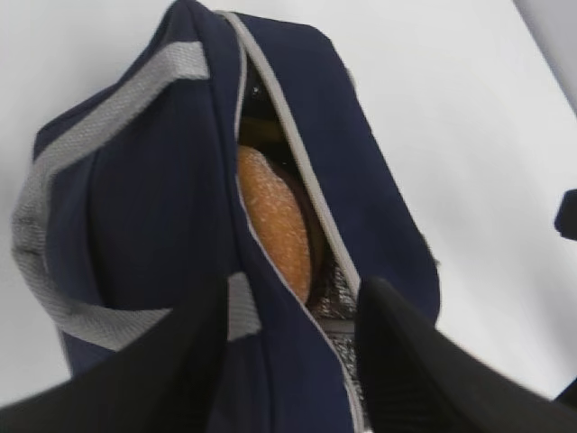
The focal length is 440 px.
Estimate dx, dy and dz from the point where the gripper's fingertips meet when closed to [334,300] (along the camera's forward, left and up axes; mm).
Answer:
(155, -27, -30)

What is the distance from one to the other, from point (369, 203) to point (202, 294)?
150 millimetres

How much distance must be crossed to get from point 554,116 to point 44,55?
66.3 cm

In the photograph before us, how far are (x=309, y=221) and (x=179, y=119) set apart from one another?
108mm

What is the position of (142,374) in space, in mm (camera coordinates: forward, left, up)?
(71, 23, -27)

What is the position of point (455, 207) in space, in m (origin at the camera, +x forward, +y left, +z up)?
(0.510, -0.192, -0.007)

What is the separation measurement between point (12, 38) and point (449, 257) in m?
0.45

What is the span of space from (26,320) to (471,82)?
1.881ft

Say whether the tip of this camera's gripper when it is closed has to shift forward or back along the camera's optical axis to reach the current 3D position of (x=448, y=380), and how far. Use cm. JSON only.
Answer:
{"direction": "back", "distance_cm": 4.8}

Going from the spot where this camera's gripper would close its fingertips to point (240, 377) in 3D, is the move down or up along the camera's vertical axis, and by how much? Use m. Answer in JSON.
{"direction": "down", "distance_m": 0.029}

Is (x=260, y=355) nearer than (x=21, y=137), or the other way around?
(x=260, y=355)

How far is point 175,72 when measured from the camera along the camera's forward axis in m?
0.19

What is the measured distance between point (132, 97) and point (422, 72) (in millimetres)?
452

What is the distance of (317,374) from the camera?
0.533ft

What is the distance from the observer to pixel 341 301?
0.27m

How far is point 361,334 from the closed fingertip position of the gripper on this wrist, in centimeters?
1.9

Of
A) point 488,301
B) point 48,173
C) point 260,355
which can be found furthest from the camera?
point 488,301

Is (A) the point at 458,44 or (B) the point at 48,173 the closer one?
(B) the point at 48,173

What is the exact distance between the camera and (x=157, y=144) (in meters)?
0.19

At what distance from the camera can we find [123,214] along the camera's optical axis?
200 millimetres

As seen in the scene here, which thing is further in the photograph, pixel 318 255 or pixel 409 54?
pixel 409 54

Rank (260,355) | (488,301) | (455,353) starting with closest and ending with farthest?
(455,353), (260,355), (488,301)

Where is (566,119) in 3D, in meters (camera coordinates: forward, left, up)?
(0.678, -0.421, 0.125)

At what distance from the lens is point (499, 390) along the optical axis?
0.230 ft

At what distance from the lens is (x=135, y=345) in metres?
0.08

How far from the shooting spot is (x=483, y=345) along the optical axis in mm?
460

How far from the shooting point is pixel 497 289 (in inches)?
19.55
